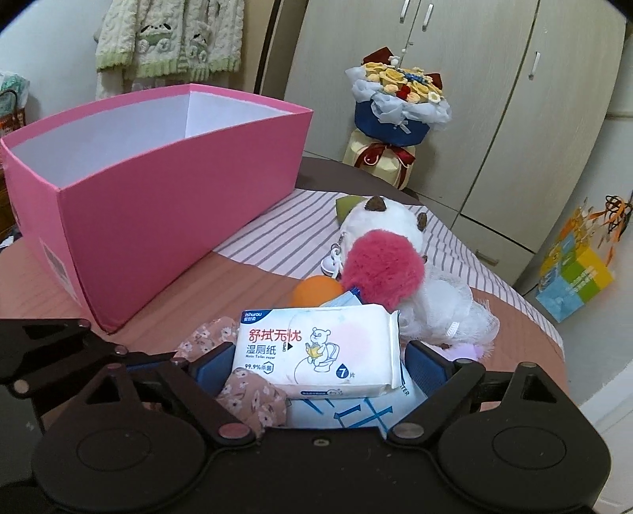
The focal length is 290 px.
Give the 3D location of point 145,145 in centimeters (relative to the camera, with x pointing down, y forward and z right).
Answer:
(-18.2, 31.6, -23.5)

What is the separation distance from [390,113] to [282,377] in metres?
0.634

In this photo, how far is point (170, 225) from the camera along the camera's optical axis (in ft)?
0.581

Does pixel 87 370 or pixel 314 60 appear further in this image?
pixel 314 60

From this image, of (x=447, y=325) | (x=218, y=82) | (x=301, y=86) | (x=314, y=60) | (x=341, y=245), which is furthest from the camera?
(x=218, y=82)

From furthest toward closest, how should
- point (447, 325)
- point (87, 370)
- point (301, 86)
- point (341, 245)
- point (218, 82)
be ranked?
point (218, 82)
point (301, 86)
point (341, 245)
point (447, 325)
point (87, 370)

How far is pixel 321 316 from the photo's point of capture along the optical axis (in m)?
0.132

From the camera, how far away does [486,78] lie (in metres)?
0.622

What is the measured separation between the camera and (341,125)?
0.880 meters

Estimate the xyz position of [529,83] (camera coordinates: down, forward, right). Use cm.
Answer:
(-59.7, 56.5, 63.4)

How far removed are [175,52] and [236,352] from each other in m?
1.036

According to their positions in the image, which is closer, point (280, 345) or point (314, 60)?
point (280, 345)

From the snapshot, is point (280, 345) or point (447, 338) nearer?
point (280, 345)

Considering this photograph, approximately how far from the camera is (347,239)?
9.61 inches

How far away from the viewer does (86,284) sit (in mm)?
127

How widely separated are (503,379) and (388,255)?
0.116 metres

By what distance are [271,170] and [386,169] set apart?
1.713 ft

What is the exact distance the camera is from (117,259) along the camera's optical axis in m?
0.143

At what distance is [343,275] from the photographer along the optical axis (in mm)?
202

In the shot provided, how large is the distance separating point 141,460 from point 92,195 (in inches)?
4.94

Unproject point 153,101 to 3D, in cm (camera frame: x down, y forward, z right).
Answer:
(-23.1, 28.4, -21.6)

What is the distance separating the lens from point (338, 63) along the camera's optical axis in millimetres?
753

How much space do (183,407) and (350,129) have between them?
0.981 m
